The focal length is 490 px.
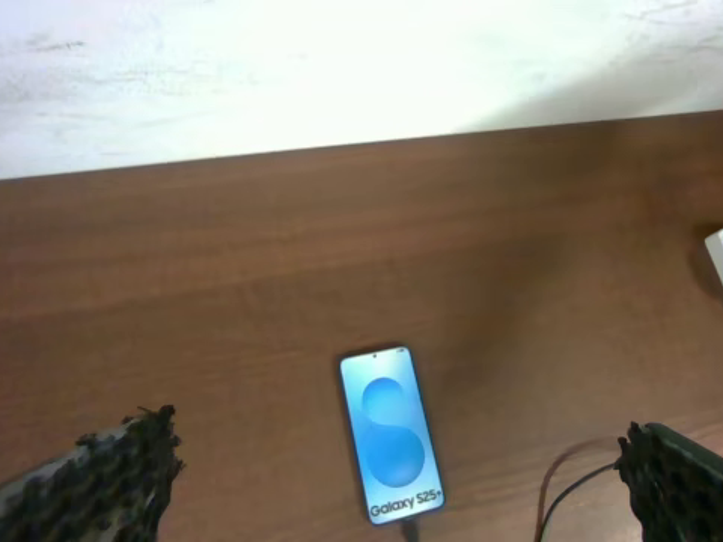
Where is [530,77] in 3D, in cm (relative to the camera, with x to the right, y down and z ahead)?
(19.1, -21.8, 53.4)

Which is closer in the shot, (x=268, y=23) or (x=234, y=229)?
(x=268, y=23)

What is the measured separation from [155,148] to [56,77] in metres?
0.117

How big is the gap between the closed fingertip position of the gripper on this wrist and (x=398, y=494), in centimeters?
40.2

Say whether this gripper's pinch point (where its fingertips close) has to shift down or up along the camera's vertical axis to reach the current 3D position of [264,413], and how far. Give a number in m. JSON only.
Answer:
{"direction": "down", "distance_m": 0.102}

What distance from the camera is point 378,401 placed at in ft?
1.588

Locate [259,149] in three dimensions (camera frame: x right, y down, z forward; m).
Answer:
(-0.114, -0.137, 0.568)

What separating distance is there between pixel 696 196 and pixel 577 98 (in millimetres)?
224

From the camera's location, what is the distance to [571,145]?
633 mm

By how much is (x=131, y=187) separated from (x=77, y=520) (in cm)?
52.5

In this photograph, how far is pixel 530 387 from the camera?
512mm

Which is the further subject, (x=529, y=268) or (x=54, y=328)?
(x=529, y=268)

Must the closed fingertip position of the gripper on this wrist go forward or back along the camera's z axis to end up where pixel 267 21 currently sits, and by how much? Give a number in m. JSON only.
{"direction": "forward", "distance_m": 0.311}

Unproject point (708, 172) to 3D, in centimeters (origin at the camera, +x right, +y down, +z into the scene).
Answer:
(49.4, -14.1, 64.7)

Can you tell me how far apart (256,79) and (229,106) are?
0.045m

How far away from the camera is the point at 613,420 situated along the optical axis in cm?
50.9

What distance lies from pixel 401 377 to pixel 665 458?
0.419 meters

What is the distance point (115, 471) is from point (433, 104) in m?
0.531

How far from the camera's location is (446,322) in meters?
0.528

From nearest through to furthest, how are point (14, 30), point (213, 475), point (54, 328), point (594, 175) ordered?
point (14, 30) → point (213, 475) → point (54, 328) → point (594, 175)

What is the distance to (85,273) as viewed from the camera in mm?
507

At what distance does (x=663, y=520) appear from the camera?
8.2 centimetres

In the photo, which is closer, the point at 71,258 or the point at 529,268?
the point at 71,258

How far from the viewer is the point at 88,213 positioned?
52.8 centimetres

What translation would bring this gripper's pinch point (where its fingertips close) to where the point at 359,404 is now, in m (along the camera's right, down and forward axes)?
(-0.010, 0.097, 0.387)

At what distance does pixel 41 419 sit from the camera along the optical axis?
1.503 ft

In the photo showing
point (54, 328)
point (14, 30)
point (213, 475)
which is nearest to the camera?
point (14, 30)
